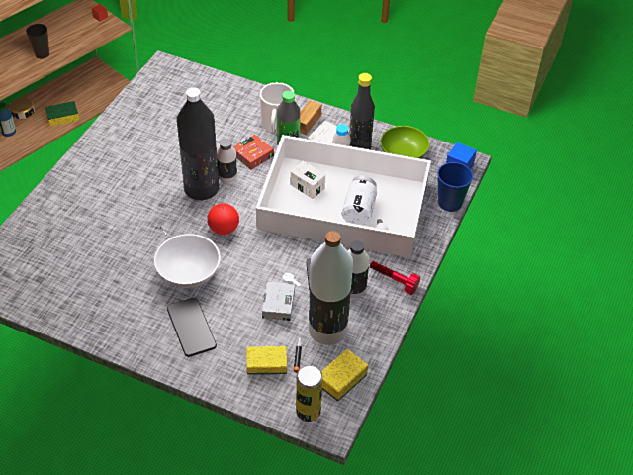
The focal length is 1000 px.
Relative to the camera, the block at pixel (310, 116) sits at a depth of nine feet.
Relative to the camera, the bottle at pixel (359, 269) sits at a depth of seven feet.
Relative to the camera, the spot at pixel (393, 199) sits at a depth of eight feet.
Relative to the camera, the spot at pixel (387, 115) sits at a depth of twelve feet.
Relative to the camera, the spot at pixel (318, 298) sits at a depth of seven feet.
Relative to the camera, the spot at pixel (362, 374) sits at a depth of seven feet.
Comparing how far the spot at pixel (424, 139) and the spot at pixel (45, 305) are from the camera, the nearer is the spot at pixel (45, 305).
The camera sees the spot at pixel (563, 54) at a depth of thirteen feet.
